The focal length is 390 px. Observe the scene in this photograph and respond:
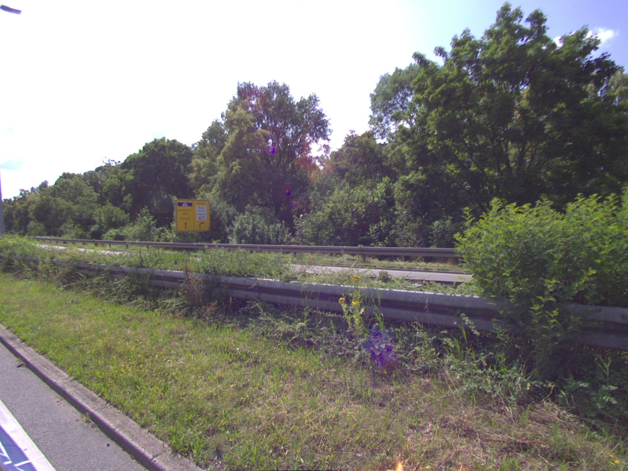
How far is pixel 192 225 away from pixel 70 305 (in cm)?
2106

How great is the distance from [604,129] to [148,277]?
45.9 ft

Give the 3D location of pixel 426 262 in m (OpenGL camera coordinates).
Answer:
(4.91, -1.15, -17.23)

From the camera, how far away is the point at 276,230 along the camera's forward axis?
25.8m

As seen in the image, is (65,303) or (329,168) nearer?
(65,303)

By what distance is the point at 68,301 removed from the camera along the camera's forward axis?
765 centimetres

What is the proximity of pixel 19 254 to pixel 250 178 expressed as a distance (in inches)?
848

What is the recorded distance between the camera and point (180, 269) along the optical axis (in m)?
6.30

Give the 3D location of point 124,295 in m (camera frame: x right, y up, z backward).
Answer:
(-3.57, -1.09, -7.25)

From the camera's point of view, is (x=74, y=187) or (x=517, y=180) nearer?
(x=517, y=180)

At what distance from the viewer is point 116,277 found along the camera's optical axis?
7.85 metres

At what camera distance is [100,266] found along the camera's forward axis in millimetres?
7928

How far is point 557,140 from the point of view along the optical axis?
44.9ft

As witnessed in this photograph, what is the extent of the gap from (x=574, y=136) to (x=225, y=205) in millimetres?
23200

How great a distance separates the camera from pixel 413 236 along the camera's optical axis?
19332mm

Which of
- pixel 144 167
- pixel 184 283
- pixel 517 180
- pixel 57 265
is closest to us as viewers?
pixel 184 283

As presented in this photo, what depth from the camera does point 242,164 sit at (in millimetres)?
33134

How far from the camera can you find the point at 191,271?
539cm

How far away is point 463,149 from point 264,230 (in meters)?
13.5

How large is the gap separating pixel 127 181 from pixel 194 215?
4259 cm

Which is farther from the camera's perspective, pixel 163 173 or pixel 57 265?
pixel 163 173

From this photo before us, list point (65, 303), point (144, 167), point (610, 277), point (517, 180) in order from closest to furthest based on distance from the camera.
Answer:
point (610, 277) → point (65, 303) → point (517, 180) → point (144, 167)

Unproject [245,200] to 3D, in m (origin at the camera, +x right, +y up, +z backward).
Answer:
(-6.12, 3.05, -34.69)
